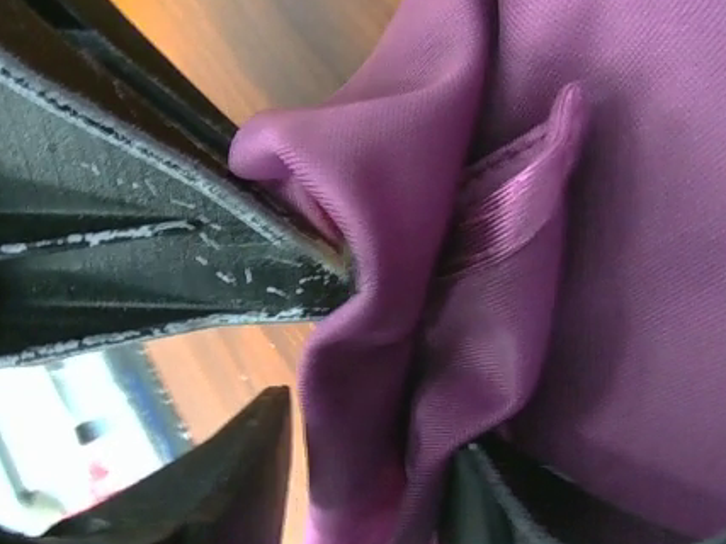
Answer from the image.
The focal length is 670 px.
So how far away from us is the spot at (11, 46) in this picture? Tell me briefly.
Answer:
Roughly 0.095 metres.
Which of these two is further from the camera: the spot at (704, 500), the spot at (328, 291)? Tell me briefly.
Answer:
Farther: the spot at (328, 291)
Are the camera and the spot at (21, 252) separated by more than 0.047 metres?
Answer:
Yes.
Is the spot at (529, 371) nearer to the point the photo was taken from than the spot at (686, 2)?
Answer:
No.
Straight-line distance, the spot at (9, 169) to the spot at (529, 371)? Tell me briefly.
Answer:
About 0.093 metres, straight-line.
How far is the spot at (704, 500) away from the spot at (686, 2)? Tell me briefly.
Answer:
Around 0.070 metres.
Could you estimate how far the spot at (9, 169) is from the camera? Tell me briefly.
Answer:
It's roughly 0.114 metres from the lens.
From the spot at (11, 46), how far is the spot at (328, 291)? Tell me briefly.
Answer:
Best guess: 0.066 metres.
